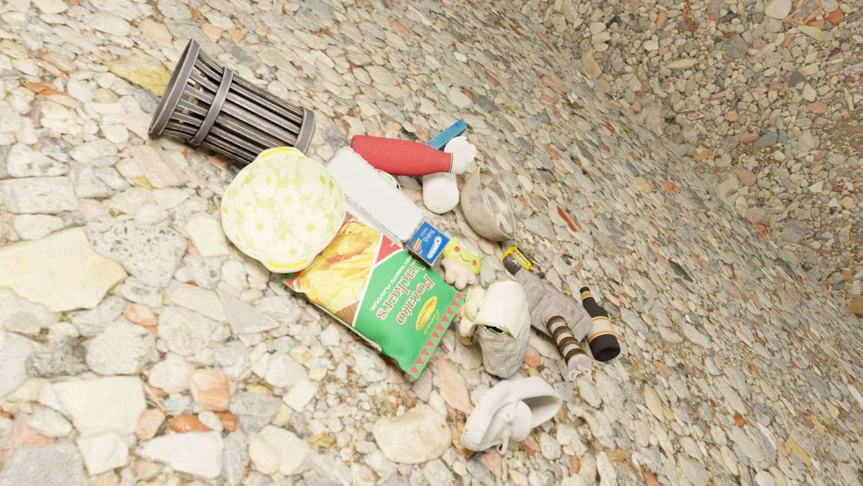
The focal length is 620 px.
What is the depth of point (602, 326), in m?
1.343
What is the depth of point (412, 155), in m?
1.226
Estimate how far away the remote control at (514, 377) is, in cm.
107.8
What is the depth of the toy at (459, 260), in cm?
122.7
